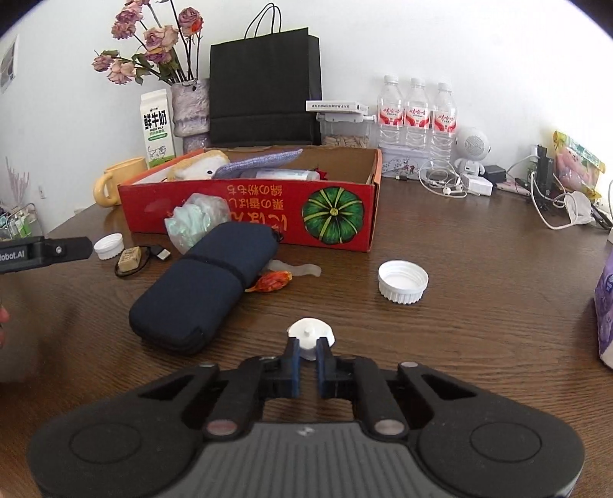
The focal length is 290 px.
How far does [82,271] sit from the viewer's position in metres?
0.267

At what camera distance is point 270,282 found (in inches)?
9.02

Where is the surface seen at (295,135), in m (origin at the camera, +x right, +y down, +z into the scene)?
(-0.025, -0.306, 0.565)

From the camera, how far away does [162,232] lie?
0.331 meters

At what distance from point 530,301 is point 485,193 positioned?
35.8 centimetres

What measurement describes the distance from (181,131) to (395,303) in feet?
2.195

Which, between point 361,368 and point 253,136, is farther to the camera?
point 253,136

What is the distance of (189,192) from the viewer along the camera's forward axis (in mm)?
285

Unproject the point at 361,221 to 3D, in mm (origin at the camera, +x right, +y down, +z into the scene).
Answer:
(51, -51, 262)

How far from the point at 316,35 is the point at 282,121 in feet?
0.869

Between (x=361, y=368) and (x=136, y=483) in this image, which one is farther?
(x=361, y=368)

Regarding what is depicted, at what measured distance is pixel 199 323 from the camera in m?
0.168

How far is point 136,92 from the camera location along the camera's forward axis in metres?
0.672

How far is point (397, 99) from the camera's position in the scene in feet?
1.743

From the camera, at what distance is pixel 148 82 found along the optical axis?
0.646 metres

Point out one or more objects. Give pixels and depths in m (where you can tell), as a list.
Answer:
- orange wrapper [273, 280]: 0.230 m
- purple cloth [264, 159]: 0.274 m
- navy pouch [207, 291]: 0.183 m
- pale green mesh ball [197, 224]
- purple tissue pack [605, 307]
- brown table [479, 314]: 0.201 m

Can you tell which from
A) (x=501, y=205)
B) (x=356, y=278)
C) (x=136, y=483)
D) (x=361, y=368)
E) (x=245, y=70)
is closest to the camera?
(x=136, y=483)

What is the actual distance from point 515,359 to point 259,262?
0.210m
